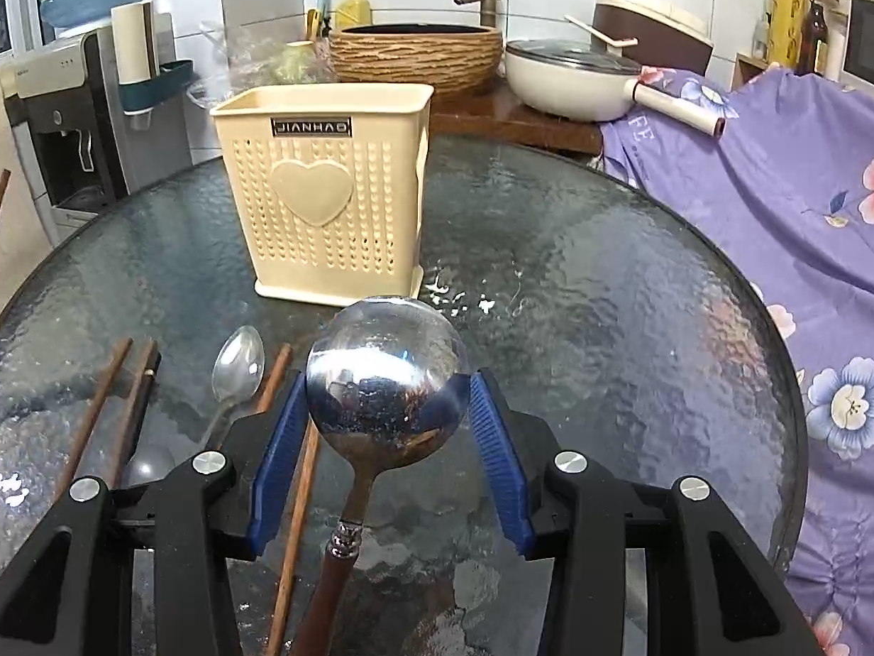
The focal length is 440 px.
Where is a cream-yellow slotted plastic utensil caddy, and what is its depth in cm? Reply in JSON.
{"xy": [325, 165], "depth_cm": 26.9}
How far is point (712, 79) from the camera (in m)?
0.906
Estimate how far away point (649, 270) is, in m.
0.369
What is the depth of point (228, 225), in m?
0.455
